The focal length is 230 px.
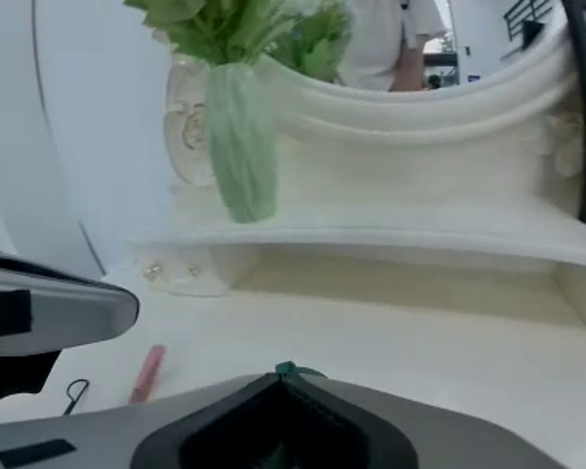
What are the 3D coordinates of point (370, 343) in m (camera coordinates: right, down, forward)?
(0.064, 0.087, 0.172)

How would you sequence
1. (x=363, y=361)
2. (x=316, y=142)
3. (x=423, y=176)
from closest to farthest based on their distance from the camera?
(x=363, y=361) < (x=423, y=176) < (x=316, y=142)

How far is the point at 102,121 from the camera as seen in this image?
43.3 centimetres

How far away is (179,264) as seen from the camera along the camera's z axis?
247 millimetres

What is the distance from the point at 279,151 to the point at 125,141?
0.39 metres

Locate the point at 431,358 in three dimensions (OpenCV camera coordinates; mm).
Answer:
(105, 91, 146)

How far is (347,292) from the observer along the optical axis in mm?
236

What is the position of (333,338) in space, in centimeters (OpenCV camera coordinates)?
(3.5, 8.7, 18.3)

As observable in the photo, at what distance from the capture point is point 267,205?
0.20 meters

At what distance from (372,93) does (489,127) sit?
0.370 ft

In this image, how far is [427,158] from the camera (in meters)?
0.21

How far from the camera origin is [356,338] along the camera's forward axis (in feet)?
0.59

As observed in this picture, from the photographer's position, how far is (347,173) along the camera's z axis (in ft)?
0.83

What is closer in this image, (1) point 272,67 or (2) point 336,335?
(2) point 336,335

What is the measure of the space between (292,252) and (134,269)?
28.6 cm

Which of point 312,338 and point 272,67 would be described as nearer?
point 312,338

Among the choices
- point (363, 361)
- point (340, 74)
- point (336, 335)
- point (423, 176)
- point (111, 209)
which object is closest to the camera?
point (363, 361)

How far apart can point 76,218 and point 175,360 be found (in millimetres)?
836

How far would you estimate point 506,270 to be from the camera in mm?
213

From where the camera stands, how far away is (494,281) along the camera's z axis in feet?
0.67

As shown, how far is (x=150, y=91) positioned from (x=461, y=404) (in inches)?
22.66

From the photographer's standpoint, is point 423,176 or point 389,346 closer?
point 389,346

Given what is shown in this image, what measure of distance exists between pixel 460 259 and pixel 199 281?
0.986ft
